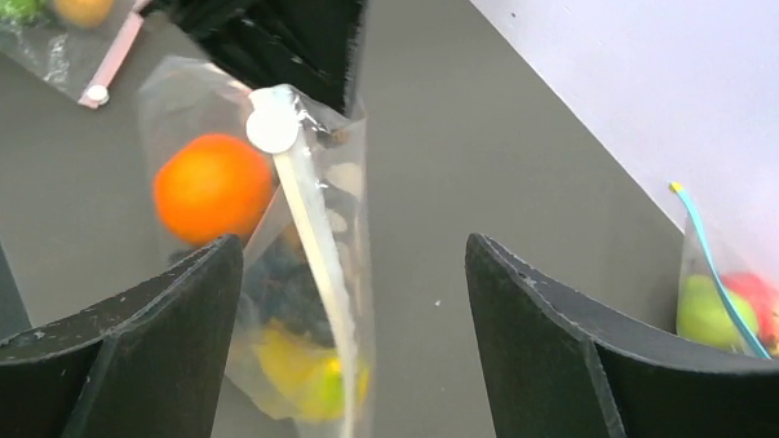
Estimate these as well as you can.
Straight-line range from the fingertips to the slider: 5.4cm.
